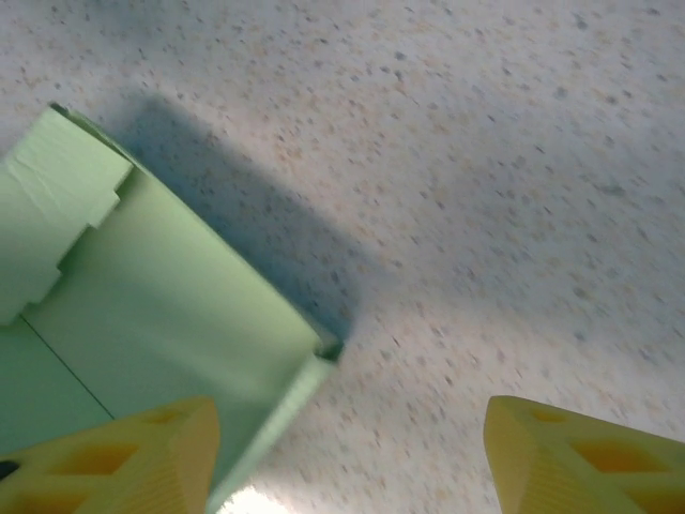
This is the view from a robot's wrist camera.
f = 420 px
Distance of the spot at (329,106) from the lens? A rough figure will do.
~20 cm.
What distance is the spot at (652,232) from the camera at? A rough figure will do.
~17 cm.
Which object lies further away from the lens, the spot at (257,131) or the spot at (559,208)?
The spot at (257,131).
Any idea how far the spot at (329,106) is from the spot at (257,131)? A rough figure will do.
~4 cm.
